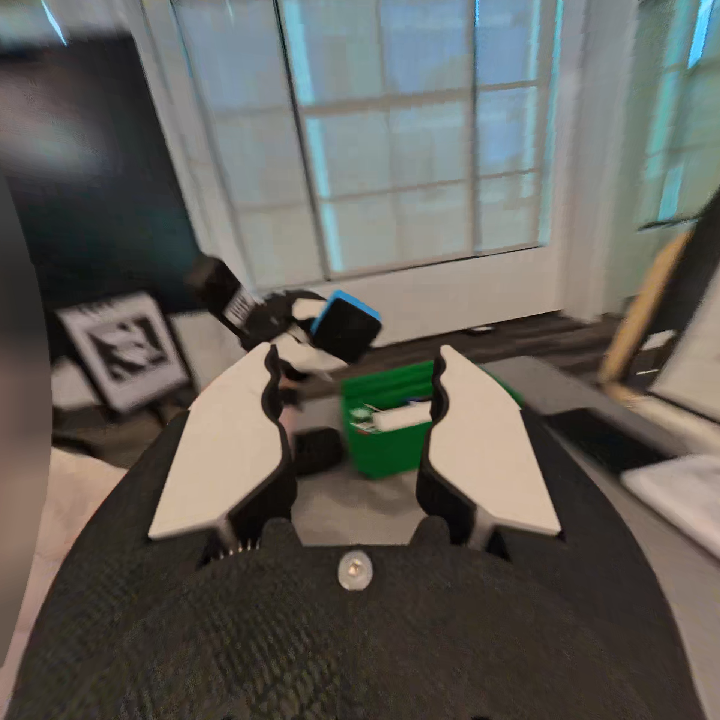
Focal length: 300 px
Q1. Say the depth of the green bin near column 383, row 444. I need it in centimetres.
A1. 48.4 centimetres

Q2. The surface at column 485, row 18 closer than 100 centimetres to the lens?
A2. Nope

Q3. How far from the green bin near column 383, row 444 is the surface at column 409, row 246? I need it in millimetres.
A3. 2790 millimetres

